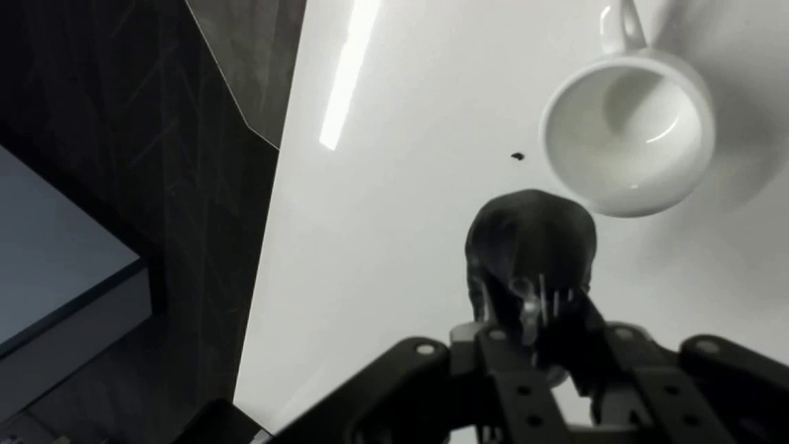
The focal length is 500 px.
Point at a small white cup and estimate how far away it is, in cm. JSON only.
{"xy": [628, 119], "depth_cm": 22.0}
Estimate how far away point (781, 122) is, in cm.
19.9
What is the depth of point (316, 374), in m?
0.52
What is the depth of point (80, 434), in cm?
482.5
